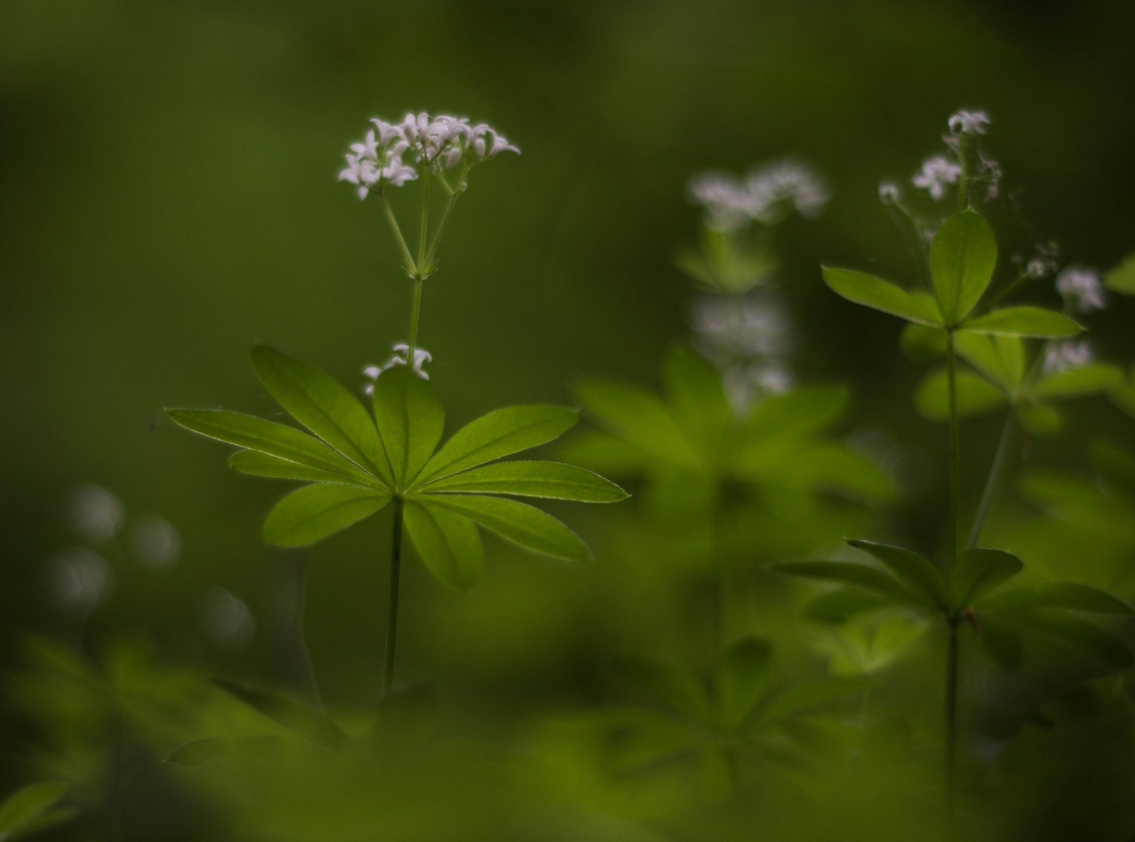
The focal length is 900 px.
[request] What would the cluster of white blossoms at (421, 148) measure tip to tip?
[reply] Approx. 2.6 cm.
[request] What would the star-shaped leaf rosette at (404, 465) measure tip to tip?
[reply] Approx. 7.2 cm.
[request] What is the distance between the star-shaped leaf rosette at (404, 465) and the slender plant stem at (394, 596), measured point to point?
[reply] Approx. 2.1 cm.
